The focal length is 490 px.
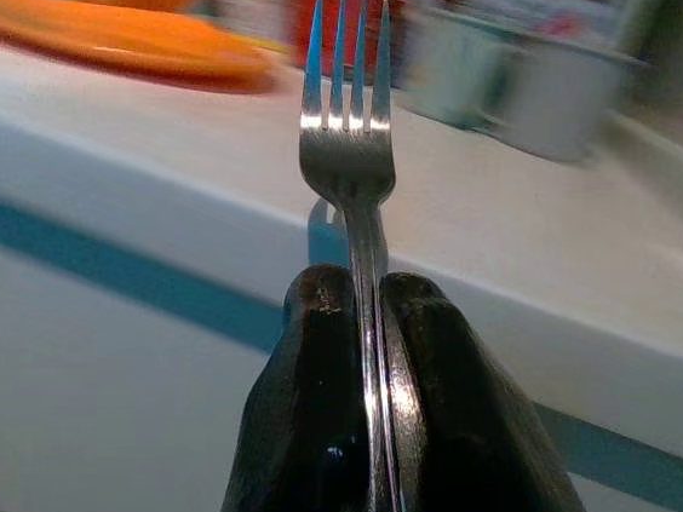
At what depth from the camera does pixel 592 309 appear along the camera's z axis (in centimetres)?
14.6

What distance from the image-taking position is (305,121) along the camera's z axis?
0.138m

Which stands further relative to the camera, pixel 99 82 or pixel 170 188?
pixel 99 82

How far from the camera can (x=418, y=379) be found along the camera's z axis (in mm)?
68

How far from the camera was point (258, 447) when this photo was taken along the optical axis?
61 mm

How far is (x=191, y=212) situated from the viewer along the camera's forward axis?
0.148 meters

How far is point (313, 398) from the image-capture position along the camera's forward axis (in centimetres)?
6.2

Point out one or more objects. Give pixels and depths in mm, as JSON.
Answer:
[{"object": "fork", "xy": [348, 127], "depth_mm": 137}]

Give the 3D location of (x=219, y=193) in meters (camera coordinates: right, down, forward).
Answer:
(-0.035, -0.018, 0.142)

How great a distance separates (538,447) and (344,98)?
0.360 feet

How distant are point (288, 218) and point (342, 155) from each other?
22 mm

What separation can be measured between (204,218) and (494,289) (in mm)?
87

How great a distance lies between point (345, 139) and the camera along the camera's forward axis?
135mm

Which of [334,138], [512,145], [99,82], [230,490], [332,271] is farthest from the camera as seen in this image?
[512,145]

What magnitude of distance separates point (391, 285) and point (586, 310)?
0.267 ft

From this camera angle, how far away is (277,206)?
13.7 centimetres

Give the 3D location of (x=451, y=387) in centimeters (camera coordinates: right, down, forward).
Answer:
(1.4, 1.7, 6.5)

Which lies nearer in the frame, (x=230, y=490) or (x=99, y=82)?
(x=230, y=490)
